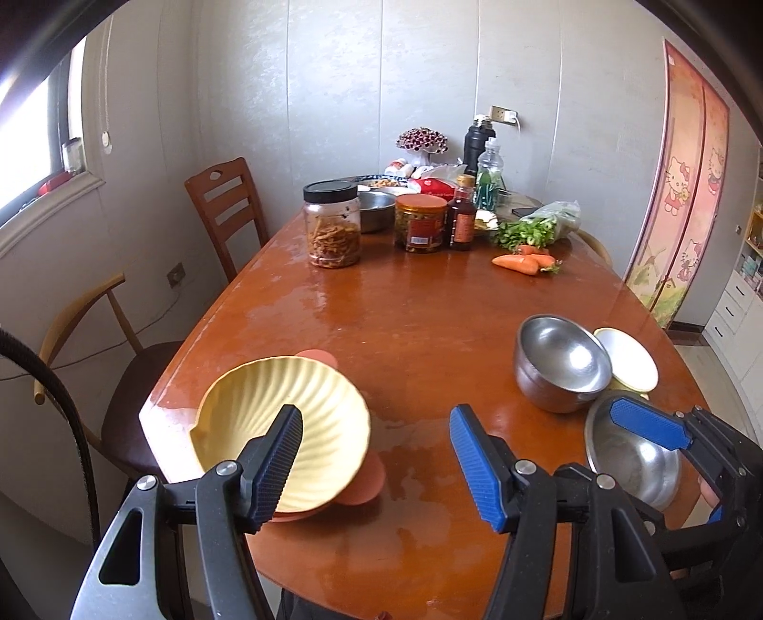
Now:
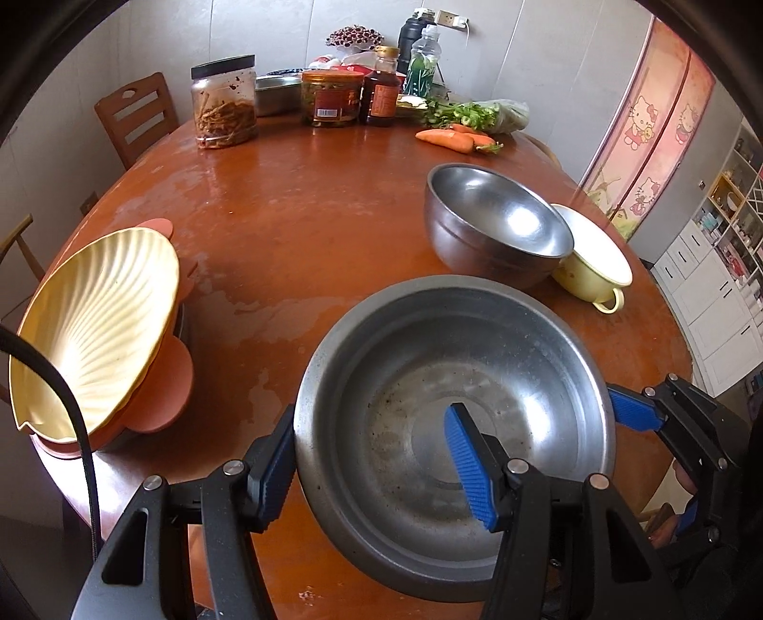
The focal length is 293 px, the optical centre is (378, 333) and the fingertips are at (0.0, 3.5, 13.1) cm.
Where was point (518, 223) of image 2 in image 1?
[576, 358]
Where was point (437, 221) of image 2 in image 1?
[521, 367]
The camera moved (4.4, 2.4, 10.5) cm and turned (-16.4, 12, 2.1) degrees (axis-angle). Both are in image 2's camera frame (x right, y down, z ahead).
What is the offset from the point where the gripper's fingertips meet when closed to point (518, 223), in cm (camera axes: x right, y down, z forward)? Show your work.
Same point in image 1: (576, 358)
Lens distortion: too large to triangulate
Depth by eye ≈ 21.3 cm
Right of the camera ≈ 11.7 cm
Down from the camera ≈ -9.2 cm
From the fingertips = (right, down, depth) - fingertips = (11.7, -9.2, 21.3) - (0.0, 3.5, 13.1) = (11.7, -12.7, 8.2) cm
Between the fingers? no
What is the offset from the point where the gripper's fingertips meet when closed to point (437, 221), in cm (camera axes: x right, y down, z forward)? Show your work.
Same point in image 1: (521, 367)
Lens distortion: too large to triangulate
Depth by eye ≈ 17.8 cm
Right of the camera ≈ 3.8 cm
Down from the camera ≈ -7.3 cm
From the fingertips = (right, down, depth) - fingertips = (3.8, -7.3, 17.8) - (0.0, 3.5, 13.1) = (3.8, -10.8, 4.7) cm
Between the fingers? no
